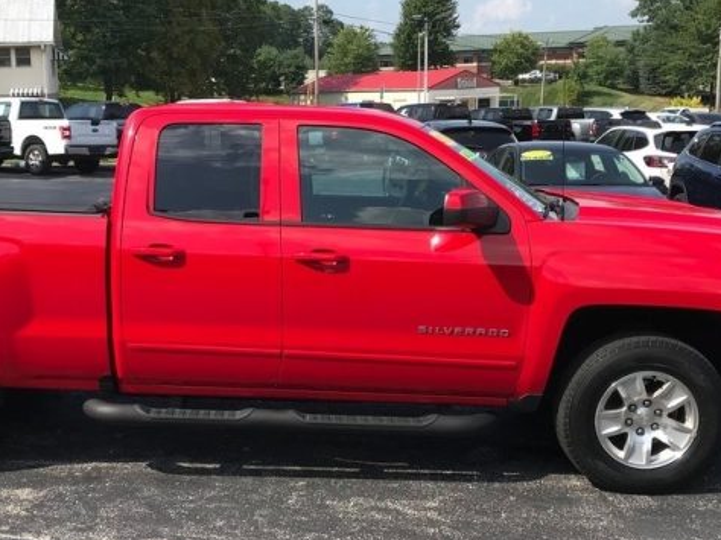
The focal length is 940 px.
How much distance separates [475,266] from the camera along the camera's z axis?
447cm

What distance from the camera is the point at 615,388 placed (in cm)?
464

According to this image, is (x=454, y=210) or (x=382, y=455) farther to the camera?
(x=382, y=455)

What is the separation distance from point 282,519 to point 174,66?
52.7 metres

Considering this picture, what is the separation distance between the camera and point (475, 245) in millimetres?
4490

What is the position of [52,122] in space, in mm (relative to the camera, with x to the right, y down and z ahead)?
(-7478, -3595, 22231)

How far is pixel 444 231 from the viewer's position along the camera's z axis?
14.8ft

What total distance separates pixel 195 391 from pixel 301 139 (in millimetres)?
1370

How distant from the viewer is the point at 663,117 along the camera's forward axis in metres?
40.8

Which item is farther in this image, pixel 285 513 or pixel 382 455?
pixel 382 455

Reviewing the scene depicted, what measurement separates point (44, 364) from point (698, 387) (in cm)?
316

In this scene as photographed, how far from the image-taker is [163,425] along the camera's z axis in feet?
15.1

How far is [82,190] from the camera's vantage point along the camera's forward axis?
524 centimetres

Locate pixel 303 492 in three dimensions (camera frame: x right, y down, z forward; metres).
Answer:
(-0.28, 1.10, 4.63)

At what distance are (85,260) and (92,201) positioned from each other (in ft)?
1.56

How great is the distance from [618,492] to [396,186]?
6.11ft

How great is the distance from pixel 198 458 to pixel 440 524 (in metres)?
1.41

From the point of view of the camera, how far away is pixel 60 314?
4468 millimetres

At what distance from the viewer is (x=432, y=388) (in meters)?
4.65

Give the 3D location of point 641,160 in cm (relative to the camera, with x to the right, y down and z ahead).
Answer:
(467, -183, 1633)
